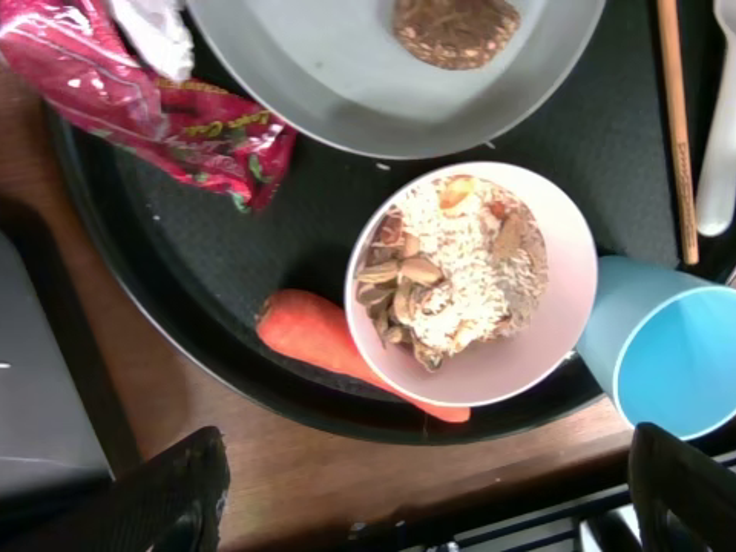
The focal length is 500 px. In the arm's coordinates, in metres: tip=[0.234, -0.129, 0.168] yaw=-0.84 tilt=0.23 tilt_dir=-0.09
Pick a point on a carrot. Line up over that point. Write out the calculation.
Carrot: at (302, 327)
Spot straight below the gripper: (376, 249)
Gap right in the image ~ -0.036 m
Gap up in the image ~ -0.033 m
Image right, in the arm's axes = (cos(yaw), sin(yaw)) = (cos(-0.84), sin(-0.84)) = (0.667, -0.745)
Image up, in the arm's axes = (-sin(yaw), cos(yaw)) = (0.745, 0.667)
Move = gap right * image right + gap up * image up = -0.036 * (0.667, -0.745) + (-0.033) * (0.745, 0.667) = (-0.049, 0.005) m
Target = tip + move = (0.234, -0.129) + (-0.049, 0.005) = (0.185, -0.124) m
Distance to move = sqrt((-0.049)**2 + 0.005**2) = 0.049 m
Lined up already (within 0.02 m)? 0.049 >= 0.02, so no
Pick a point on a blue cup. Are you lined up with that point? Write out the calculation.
Blue cup: at (673, 347)
Spot straight below the gripper: (376, 249)
Gap right in the image ~ 0.158 m
Gap up in the image ~ -0.054 m
Image right, in the arm's axes = (cos(yaw), sin(yaw)) = (cos(-0.84), sin(-0.84)) = (0.667, -0.745)
Image up, in the arm's axes = (-sin(yaw), cos(yaw)) = (0.745, 0.667)
Move = gap right * image right + gap up * image up = 0.158 * (0.667, -0.745) + (-0.054) * (0.745, 0.667) = (0.065, -0.154) m
Target = tip + move = (0.234, -0.129) + (0.065, -0.154) = (0.299, -0.283) m
Distance to move = sqrt(0.065**2 + (-0.154)**2) = 0.167 m
Lined up (within 0.02 m)? 0.167 >= 0.02, so no
